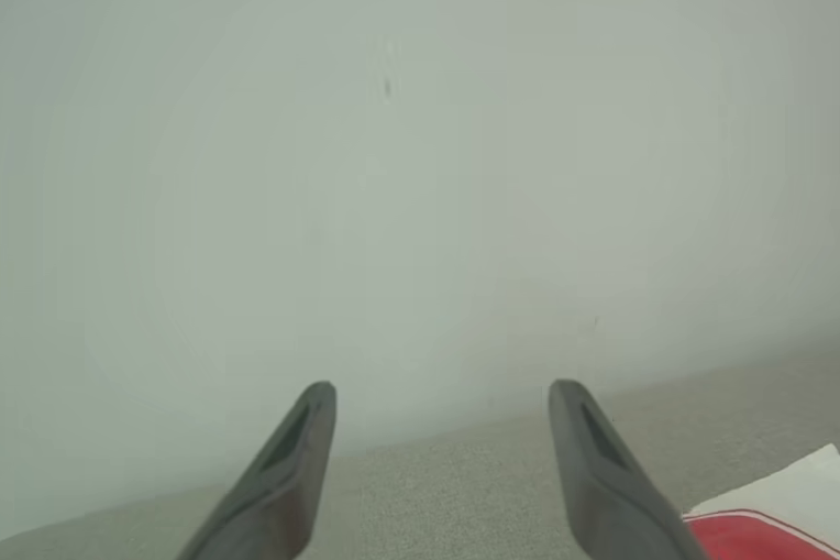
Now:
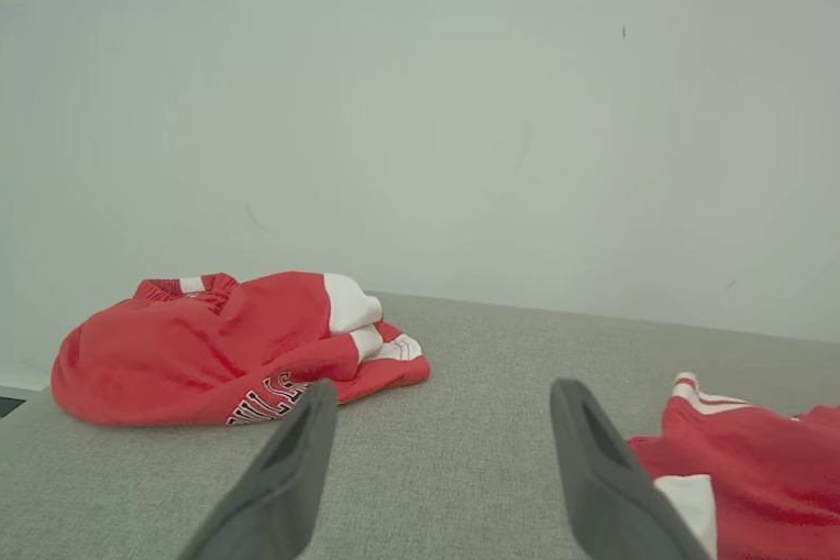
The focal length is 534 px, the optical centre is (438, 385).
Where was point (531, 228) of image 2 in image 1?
[357, 339]
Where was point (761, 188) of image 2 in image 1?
[590, 225]
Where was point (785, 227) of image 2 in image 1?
[627, 256]
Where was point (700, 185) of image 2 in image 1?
[527, 240]
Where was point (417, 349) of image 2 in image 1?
out of view
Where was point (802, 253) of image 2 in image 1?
[652, 277]
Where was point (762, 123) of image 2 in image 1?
[570, 158]
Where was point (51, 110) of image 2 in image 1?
out of view
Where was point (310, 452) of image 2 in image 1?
on the gripper
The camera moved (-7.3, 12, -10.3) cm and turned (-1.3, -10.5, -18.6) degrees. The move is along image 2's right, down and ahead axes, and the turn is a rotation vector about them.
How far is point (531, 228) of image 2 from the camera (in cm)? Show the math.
In image 1: (357, 339)
Lens distortion: small
With the camera's turn undone = (357, 339) rotated by (1.3, 10.5, 18.6) degrees = (474, 320)
Parallax in y = 320 - 228 = 92 px
Pixels from centre = 320 - 385 = -65 px
Depth = (focal length · move down - pixels from centre · move ahead) / parallax = (534 · 12 - (-65) · (-10.3)) / 92 = (6408 - 669.5) / 92 = 5738.5 / 92 = 62.4 cm
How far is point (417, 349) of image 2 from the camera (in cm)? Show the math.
In image 1: out of view, so can't triangulate
Estimated depth ≈ 37.8 cm
